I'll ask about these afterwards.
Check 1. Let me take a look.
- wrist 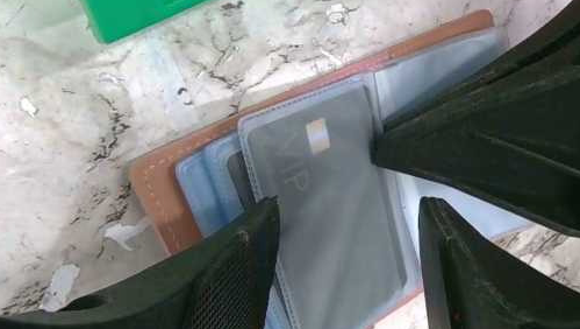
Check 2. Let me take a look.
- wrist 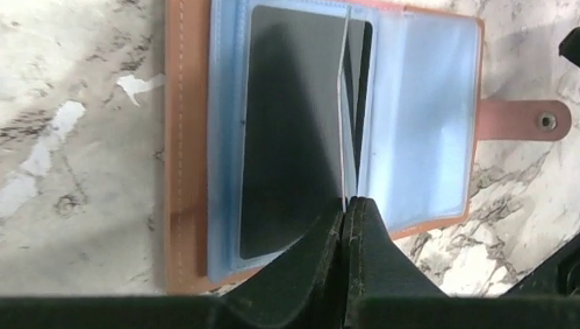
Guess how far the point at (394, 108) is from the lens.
I'd say 8.2 inches.
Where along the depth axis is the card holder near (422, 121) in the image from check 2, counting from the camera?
8.6 inches, roughly.
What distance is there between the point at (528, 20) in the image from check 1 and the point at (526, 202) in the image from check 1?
I'd say 4.1 inches.
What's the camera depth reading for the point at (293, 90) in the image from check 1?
Roughly 7.0 inches from the viewpoint.
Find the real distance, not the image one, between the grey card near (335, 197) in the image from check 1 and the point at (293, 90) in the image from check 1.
It's about 1.6 inches.
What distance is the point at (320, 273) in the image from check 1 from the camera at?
Depth: 7.1 inches.
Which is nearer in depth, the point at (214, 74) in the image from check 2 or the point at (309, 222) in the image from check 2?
The point at (214, 74) in the image from check 2 sits closer.
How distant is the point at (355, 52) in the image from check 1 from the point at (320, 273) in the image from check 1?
It's about 3.2 inches.
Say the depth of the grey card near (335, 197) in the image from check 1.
Depth: 7.1 inches.
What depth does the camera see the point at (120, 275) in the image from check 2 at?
The point at (120, 275) in the image from check 2 sits about 6.6 inches away.
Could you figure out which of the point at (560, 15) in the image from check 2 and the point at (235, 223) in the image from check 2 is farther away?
The point at (560, 15) in the image from check 2.
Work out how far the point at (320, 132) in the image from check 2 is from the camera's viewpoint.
Roughly 7.3 inches.
